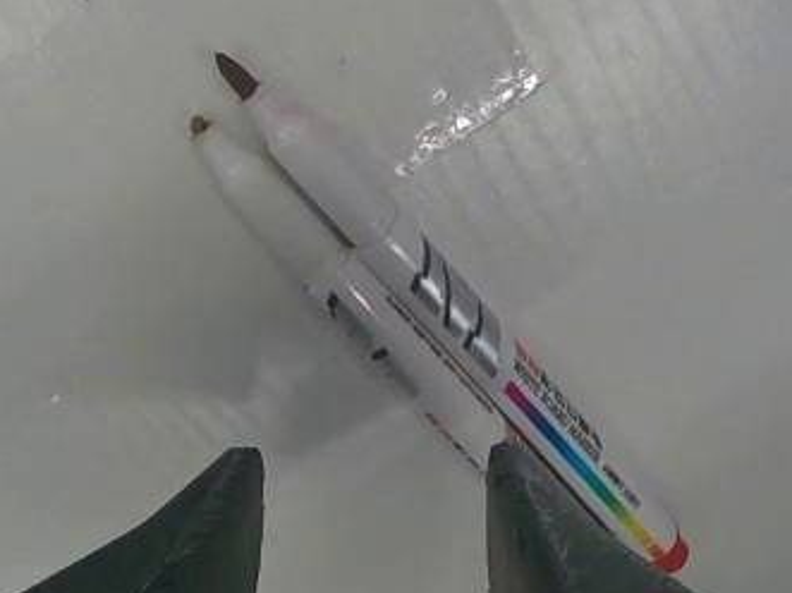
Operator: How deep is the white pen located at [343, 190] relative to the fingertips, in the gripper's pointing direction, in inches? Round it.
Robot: approx. 1 inch
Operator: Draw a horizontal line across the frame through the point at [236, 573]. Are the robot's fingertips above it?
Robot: yes
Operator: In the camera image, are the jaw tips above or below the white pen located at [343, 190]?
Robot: below
